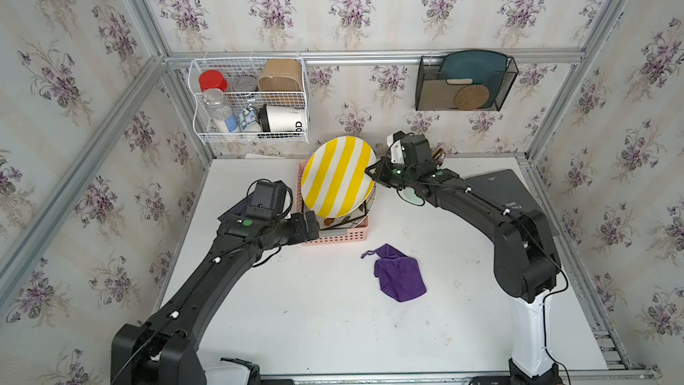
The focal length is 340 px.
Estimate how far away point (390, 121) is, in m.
1.173
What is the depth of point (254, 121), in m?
0.932
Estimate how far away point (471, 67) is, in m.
0.941
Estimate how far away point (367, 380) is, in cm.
77.7
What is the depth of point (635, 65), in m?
0.830
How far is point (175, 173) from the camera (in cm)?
106.7
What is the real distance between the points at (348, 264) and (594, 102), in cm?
84.1
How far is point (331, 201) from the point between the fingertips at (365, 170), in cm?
13.1
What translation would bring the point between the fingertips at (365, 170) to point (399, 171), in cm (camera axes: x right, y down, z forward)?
8.1, 0.7, -11.5
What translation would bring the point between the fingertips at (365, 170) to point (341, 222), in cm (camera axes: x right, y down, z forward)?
-6.9, 14.6, 3.1
